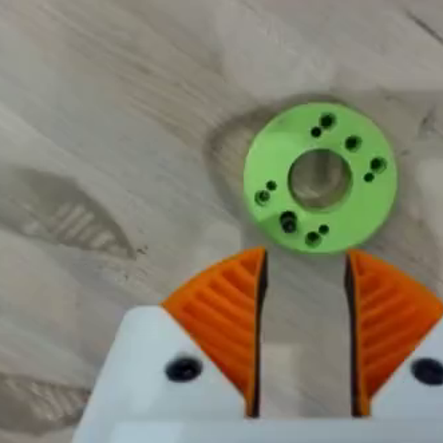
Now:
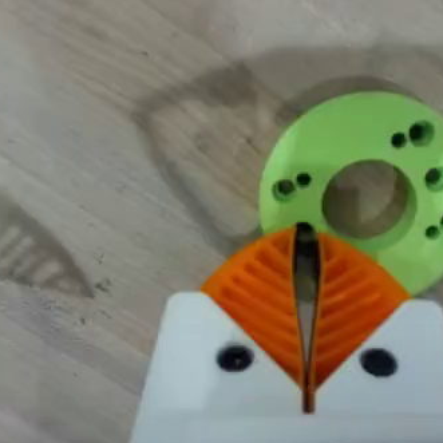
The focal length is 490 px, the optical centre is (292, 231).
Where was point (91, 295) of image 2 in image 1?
[134, 257]
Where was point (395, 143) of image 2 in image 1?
[346, 144]
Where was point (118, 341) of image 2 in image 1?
[152, 292]
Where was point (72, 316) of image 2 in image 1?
[119, 273]
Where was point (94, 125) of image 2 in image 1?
[140, 132]
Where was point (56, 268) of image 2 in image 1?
[109, 237]
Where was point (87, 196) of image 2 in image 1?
[133, 183]
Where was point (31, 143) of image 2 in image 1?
[95, 146]
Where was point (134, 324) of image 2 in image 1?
[164, 279]
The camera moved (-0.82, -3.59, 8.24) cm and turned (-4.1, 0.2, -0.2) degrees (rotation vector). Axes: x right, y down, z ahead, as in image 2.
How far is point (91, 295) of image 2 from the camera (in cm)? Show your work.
Same point in image 1: (134, 257)
Lens distortion: small
Corrected for the turn = (134, 257) rotated by (4.1, -0.2, 0.2) degrees = (132, 221)
Parallax in y = 221 - 295 = -74 px
Pixels from centre = 221 - 231 = -10 px
Depth = (focal length · move down - pixels from centre · move ahead) / parallax = (490 · (-3.59) - (-10) · 8.24) / (-74) = (-1759.1 - (-82.4)) / (-74) = -1676.7 / (-74) = 22.7 cm
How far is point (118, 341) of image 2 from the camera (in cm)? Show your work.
Same point in image 1: (152, 292)
Lens distortion: small
Corrected for the turn = (152, 292) rotated by (4.1, -0.2, 0.2) degrees = (151, 256)
Parallax in y = 256 - 341 = -85 px
Pixels from centre = 256 - 231 = 25 px
Depth = (focal length · move down - pixels from centre · move ahead) / parallax = (490 · (-3.59) - 25 · 8.24) / (-85) = (-1759.1 - 206) / (-85) = -1965.1 / (-85) = 23.1 cm
